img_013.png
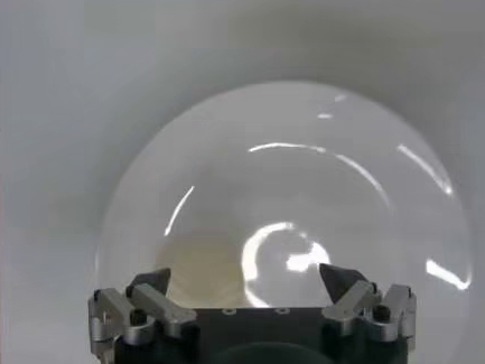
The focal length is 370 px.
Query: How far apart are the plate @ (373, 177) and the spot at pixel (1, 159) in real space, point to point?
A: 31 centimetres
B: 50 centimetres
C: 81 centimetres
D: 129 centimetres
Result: A
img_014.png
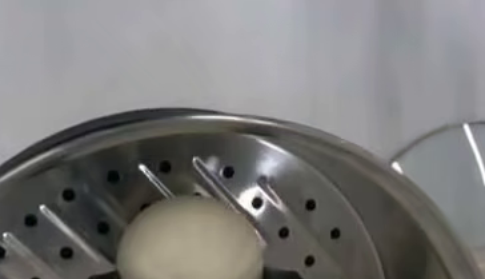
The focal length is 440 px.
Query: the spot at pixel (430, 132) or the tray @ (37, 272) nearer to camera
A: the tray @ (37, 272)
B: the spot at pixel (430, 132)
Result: A
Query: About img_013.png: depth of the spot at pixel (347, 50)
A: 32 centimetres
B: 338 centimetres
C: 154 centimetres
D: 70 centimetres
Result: A
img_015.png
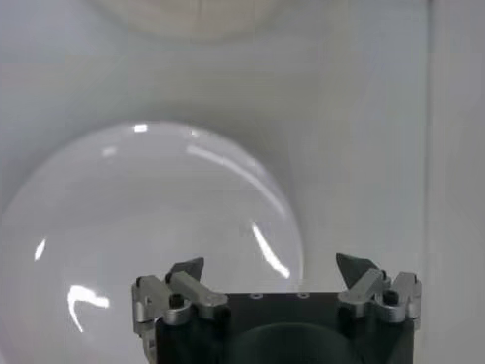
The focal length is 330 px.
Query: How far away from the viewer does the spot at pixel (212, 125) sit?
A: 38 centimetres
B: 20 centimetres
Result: A
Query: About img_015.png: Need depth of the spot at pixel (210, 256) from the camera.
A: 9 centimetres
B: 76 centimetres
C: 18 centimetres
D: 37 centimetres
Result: D
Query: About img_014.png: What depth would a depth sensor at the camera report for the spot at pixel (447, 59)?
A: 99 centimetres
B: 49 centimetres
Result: B
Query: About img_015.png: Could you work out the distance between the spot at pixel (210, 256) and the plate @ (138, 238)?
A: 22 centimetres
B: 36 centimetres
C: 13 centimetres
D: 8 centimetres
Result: D
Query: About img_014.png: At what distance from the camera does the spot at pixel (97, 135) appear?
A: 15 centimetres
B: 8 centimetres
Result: A
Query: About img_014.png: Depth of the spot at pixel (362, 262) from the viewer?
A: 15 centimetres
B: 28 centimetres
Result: B
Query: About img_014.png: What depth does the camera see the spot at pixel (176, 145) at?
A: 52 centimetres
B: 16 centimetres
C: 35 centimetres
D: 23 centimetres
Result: D
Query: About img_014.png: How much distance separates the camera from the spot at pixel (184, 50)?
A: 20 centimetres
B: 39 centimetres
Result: B
